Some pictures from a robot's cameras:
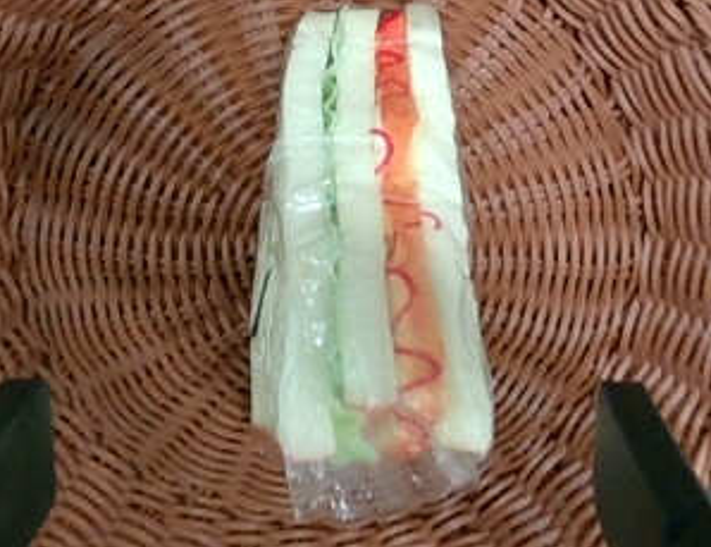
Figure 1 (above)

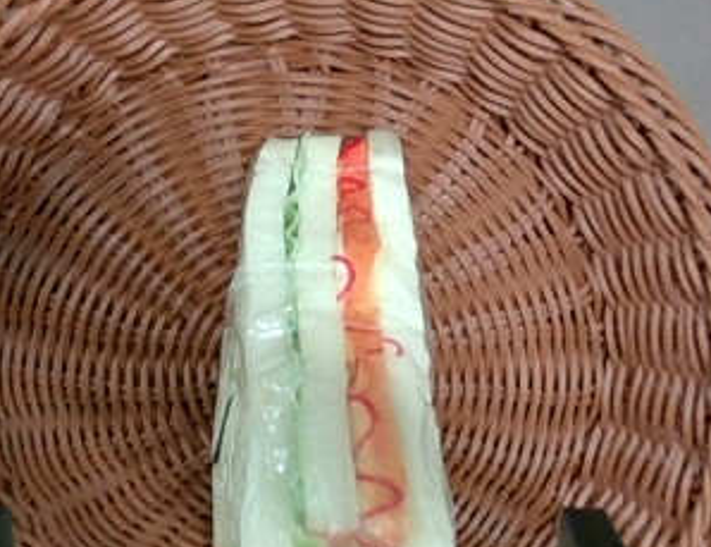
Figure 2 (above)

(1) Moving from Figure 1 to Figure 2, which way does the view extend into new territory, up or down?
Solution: Up.
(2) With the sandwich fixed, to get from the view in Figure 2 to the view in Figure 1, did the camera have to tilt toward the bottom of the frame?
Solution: Yes.
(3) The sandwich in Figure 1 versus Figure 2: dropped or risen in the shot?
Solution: Risen.
